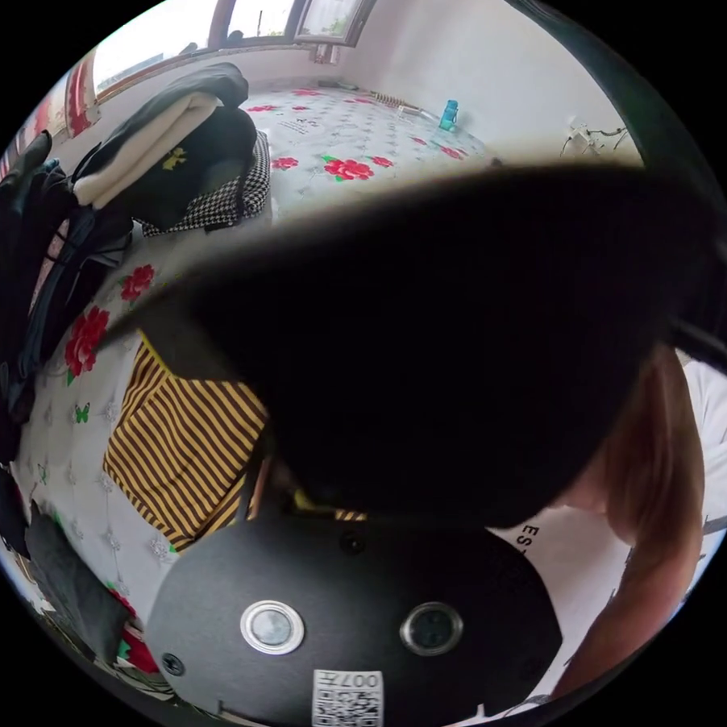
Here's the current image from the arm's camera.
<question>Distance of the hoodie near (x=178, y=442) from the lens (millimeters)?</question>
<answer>230 millimeters.</answer>
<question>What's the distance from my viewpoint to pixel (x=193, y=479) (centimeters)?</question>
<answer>23 centimeters.</answer>
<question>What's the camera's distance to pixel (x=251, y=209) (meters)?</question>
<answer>0.34 meters.</answer>
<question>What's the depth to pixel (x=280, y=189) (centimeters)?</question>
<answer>41 centimeters.</answer>
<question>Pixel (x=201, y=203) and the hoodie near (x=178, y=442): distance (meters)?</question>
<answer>0.42 meters.</answer>
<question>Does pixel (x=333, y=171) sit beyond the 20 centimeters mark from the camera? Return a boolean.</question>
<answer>True</answer>
